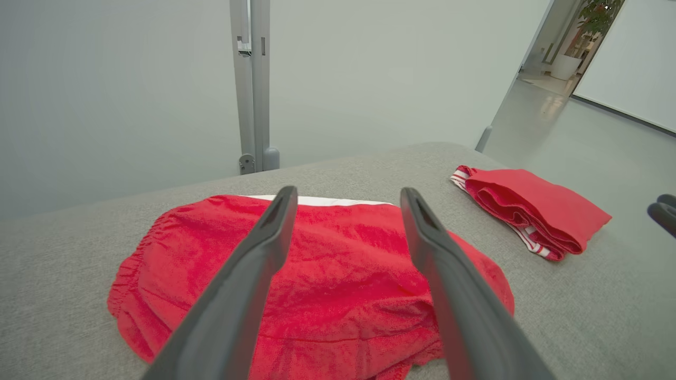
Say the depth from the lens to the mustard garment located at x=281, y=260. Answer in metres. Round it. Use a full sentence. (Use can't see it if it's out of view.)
can't see it
